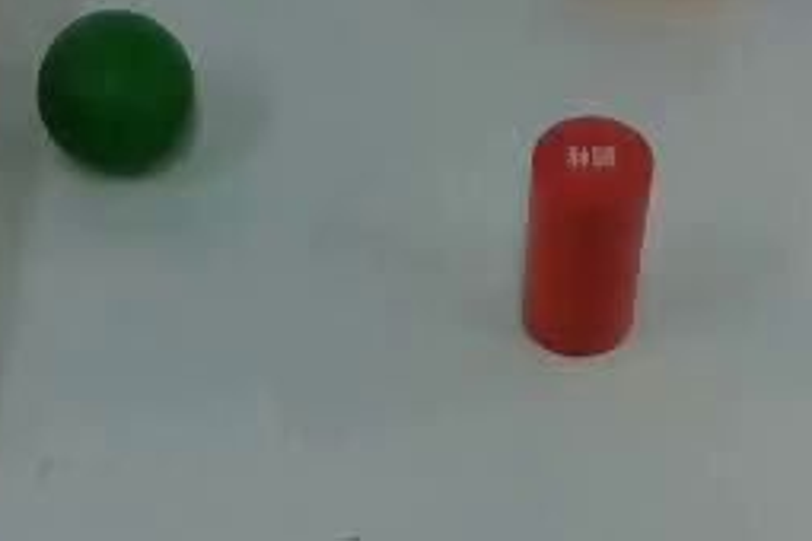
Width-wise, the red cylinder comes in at 0.030 m.
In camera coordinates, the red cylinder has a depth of 0.453 m.
